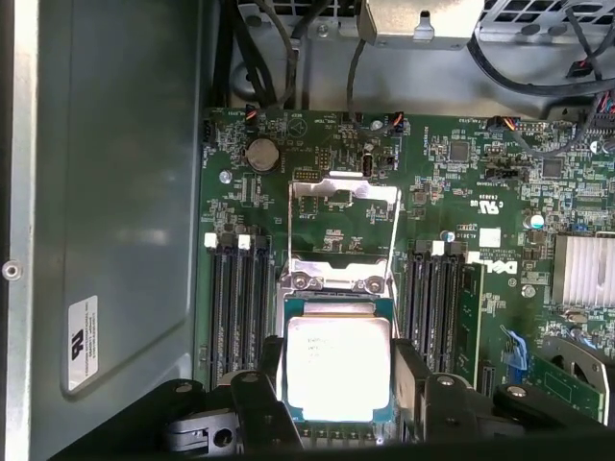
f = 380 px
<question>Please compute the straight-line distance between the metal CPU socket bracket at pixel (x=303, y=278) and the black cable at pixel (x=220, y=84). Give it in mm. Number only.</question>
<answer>141</answer>
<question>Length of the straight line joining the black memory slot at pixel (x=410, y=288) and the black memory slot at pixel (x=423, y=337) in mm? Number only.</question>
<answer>32</answer>
